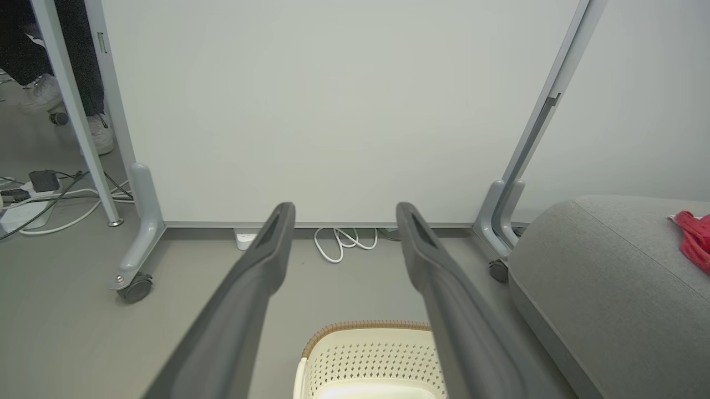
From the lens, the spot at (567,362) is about 49 cm away.
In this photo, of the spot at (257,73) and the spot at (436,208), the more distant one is the spot at (436,208).
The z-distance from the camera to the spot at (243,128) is 60 cm.
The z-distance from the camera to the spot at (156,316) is 55 cm.
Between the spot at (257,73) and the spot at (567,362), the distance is 82 cm.
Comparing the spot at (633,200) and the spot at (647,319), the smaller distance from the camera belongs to the spot at (647,319).
